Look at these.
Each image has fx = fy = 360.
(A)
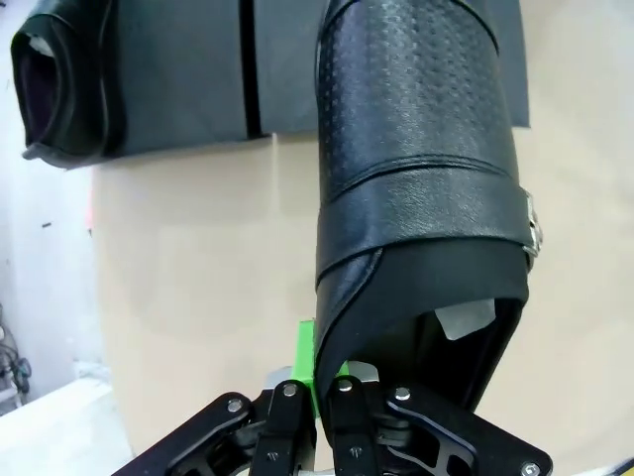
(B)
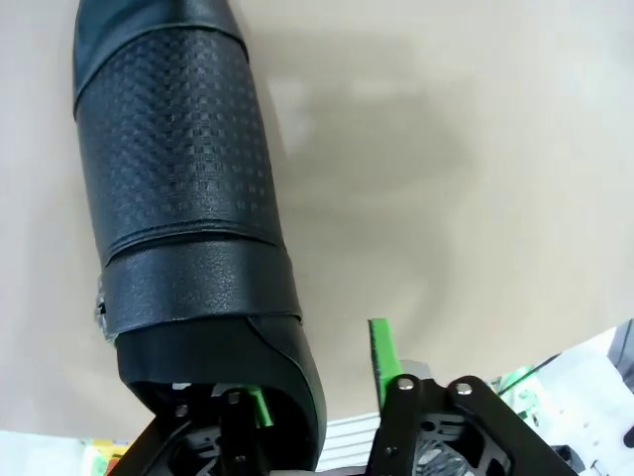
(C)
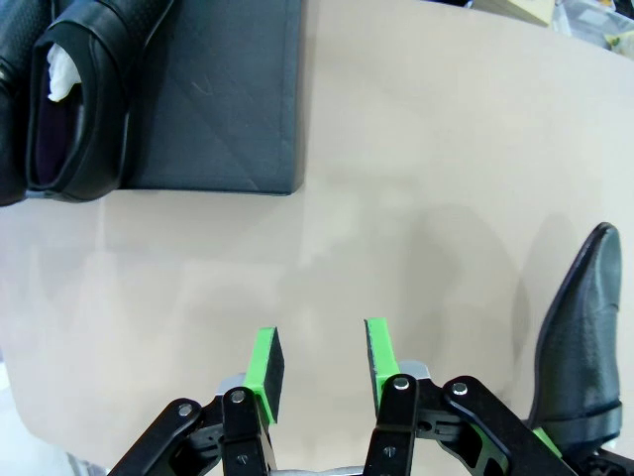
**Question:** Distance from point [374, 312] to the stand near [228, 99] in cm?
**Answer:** 23.0

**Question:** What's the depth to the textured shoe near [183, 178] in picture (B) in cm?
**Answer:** 10.5

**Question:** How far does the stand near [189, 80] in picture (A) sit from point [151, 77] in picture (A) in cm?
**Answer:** 4.2

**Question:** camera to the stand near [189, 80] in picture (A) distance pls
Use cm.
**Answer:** 27.0

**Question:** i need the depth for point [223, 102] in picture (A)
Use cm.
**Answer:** 27.2

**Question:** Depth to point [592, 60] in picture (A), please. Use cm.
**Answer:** 27.2

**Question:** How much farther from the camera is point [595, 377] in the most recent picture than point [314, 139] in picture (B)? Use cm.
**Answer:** 3.9

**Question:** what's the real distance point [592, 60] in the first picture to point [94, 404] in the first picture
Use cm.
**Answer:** 178.8

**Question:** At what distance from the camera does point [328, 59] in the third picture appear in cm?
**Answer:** 32.2

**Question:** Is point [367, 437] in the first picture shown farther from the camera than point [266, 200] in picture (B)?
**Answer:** no

